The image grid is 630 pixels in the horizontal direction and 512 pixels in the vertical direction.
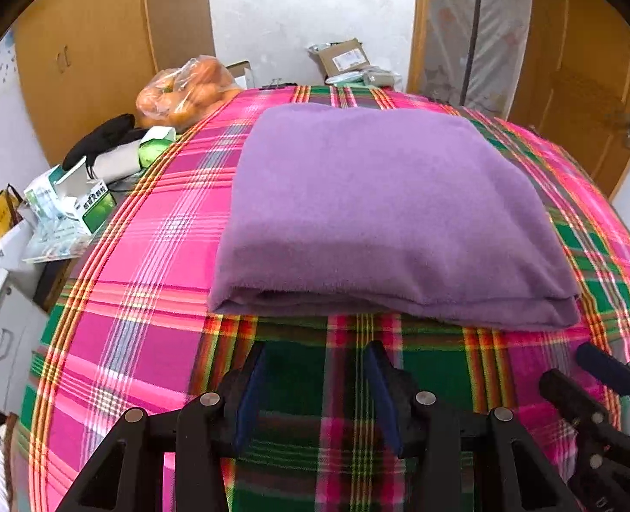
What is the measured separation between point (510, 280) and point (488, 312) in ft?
0.070

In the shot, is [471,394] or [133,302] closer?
[471,394]

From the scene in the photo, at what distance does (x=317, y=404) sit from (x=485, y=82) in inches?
74.09

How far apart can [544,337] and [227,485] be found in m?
0.201

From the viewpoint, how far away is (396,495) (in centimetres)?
7.7

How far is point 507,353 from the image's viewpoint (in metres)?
0.117

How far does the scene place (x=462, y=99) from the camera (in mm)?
1274

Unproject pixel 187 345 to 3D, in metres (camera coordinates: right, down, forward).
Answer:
(-0.070, 0.047, 0.127)

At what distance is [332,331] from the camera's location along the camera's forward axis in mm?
133

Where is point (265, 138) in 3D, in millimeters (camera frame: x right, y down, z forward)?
(-35, -83, 173)

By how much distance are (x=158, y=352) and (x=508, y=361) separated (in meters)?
0.199

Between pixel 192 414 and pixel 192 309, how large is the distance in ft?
0.282

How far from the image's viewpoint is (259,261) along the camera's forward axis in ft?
0.385

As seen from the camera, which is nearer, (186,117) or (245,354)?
(245,354)

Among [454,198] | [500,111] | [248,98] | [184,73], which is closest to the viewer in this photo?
[454,198]

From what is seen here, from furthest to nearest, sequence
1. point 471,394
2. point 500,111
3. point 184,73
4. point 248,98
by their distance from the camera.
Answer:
1. point 500,111
2. point 184,73
3. point 248,98
4. point 471,394

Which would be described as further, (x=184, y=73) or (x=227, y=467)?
(x=184, y=73)

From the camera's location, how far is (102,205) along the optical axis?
0.389m

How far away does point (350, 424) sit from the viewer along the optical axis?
0.102m

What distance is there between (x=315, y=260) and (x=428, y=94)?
5.437ft

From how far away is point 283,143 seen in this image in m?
0.167

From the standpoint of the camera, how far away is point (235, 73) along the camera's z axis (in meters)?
0.988

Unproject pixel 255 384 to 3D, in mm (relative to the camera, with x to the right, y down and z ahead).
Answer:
(-22, 47, 88)
